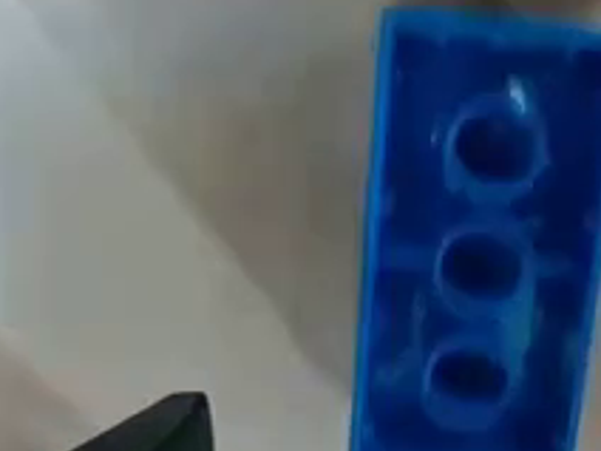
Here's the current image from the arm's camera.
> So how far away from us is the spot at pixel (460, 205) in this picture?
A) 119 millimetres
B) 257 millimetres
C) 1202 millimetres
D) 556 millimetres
A
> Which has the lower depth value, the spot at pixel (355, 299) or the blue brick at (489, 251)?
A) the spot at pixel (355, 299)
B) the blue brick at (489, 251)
B
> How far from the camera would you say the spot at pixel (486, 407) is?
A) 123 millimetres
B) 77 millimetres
A
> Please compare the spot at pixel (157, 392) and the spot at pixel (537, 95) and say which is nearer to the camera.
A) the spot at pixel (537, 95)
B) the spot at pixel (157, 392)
A
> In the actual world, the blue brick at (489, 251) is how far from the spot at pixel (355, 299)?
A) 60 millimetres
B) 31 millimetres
B
